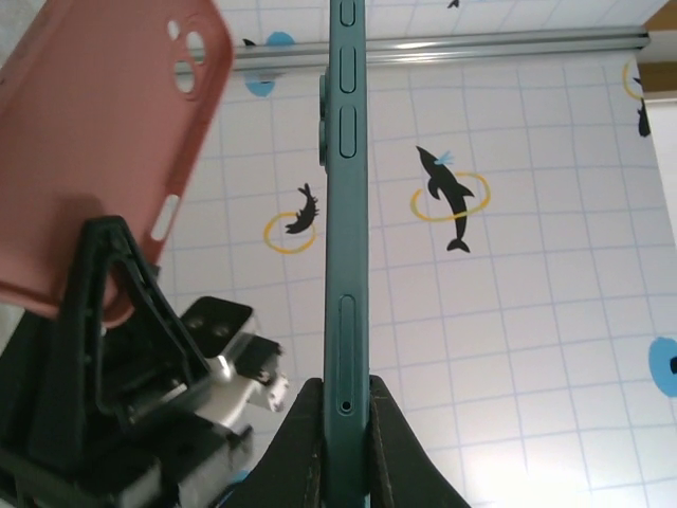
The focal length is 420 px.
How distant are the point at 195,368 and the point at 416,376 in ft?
1.673

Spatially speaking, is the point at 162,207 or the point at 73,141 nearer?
the point at 73,141

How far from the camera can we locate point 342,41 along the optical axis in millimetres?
84

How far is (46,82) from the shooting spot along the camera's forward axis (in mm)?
121

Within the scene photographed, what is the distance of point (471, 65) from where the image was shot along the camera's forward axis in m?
0.717

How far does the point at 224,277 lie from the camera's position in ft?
2.075

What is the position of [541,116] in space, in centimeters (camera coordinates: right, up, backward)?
(35.3, 24.1, -71.4)

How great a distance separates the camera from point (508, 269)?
66.8 cm

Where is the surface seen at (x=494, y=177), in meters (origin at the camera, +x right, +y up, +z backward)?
(0.262, 0.131, -0.690)

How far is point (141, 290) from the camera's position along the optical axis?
0.156 metres

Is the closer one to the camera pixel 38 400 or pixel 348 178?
pixel 348 178

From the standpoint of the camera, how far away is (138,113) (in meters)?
0.156

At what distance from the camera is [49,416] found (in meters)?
0.130

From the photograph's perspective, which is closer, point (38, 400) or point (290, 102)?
point (38, 400)

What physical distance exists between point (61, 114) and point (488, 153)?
0.674 metres

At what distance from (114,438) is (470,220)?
24.54 inches

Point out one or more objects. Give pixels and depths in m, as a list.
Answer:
- case [107,139]: 0.144 m
- teal phone [346,212]: 0.077 m

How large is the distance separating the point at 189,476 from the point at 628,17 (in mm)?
912
